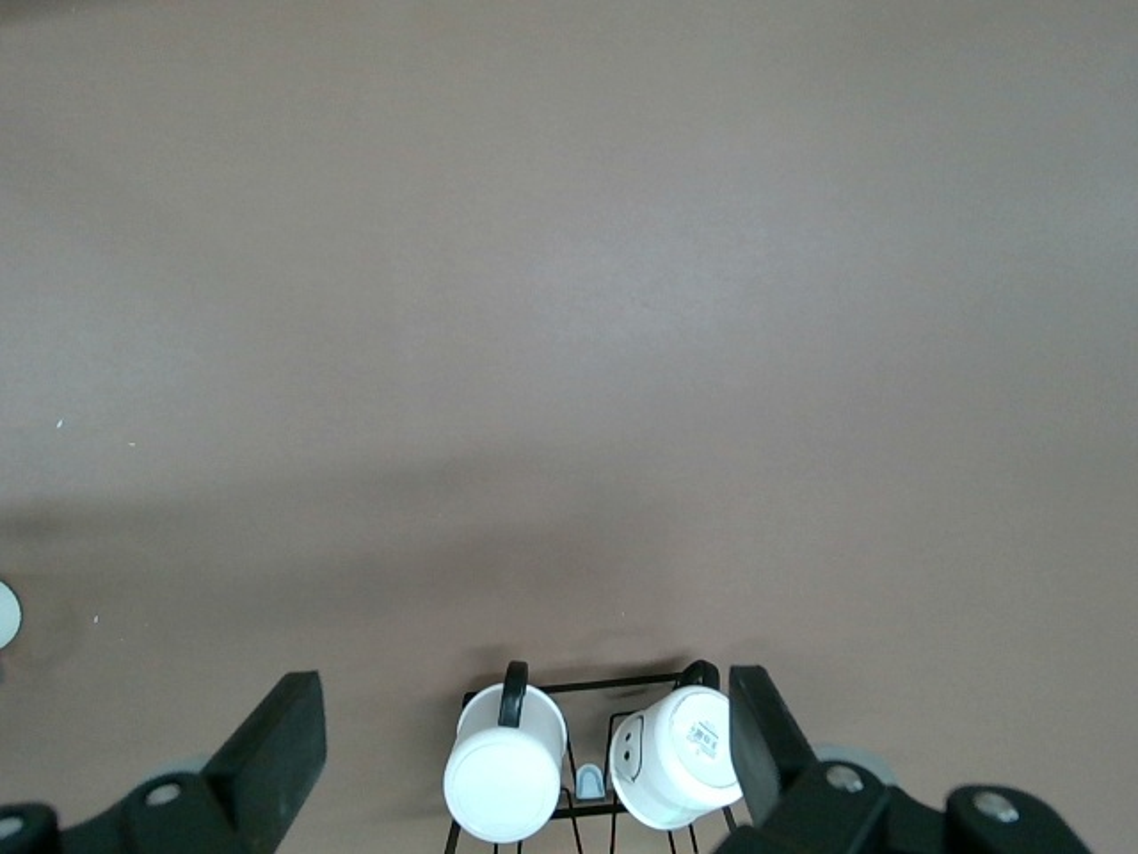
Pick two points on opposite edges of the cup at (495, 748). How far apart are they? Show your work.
True span ≈ 8.6 cm
Opposite edges: (456, 738), (560, 767)
Span in pixels = √((560 - 456)² + (767 - 738)²) = 108 px
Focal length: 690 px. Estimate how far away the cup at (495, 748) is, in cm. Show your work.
Distance = focal length · true span / span in pixels = 690 · 8.6 / 108 = 54.9 cm
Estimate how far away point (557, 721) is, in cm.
60.6
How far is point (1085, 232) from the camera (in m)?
0.607
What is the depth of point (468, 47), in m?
0.581
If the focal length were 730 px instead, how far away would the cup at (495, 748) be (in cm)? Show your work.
Distance = focal length · true span / span in pixels = 730 · 8.6 / 108 = 58.1 cm
